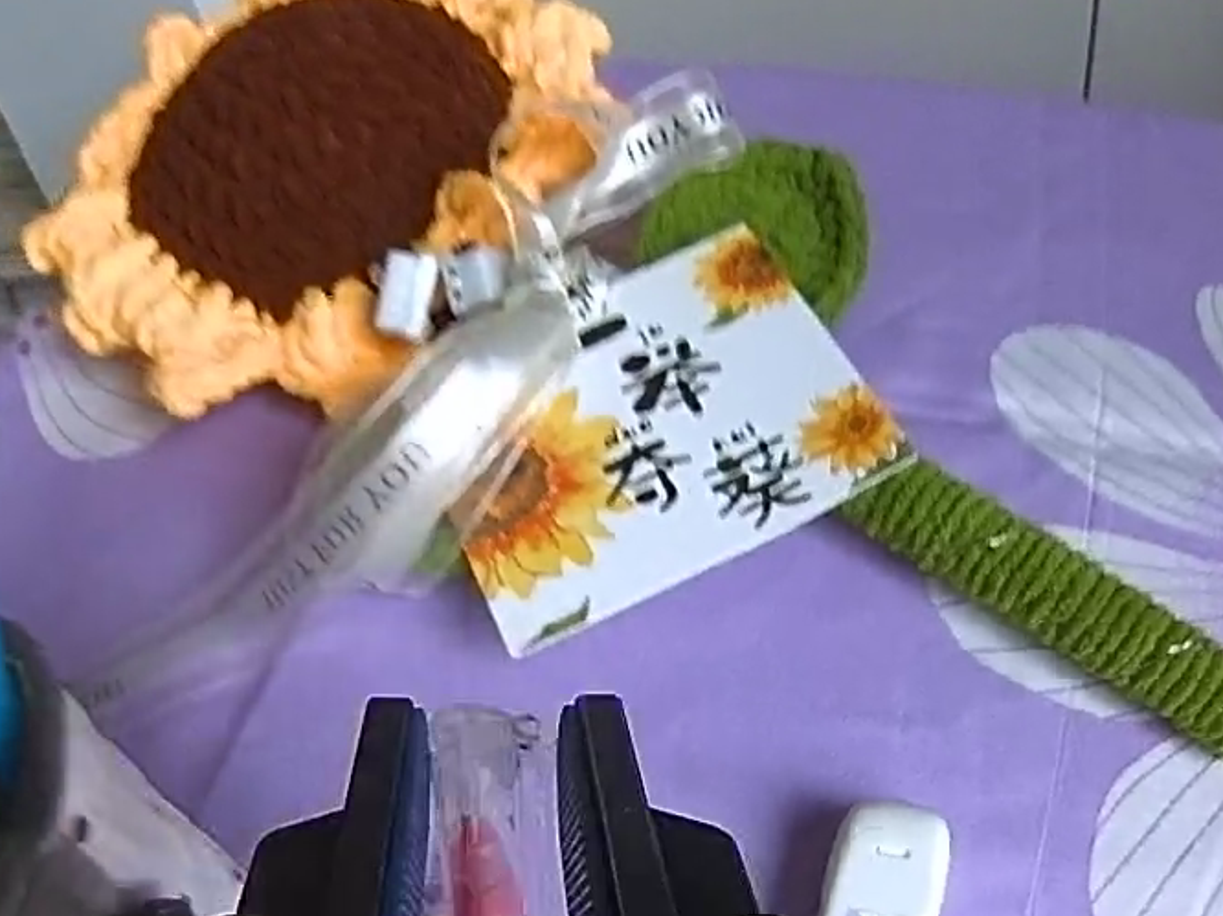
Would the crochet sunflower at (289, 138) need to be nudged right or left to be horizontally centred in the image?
right
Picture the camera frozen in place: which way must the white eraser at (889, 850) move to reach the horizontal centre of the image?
left
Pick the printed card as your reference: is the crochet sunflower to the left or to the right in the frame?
left
